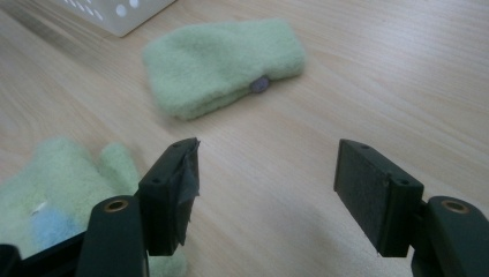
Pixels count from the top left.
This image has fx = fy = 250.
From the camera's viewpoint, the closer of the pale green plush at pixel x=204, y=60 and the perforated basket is the pale green plush.
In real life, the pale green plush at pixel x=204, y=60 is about 114 millimeters long.
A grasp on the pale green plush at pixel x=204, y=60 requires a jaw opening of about 59 millimeters.
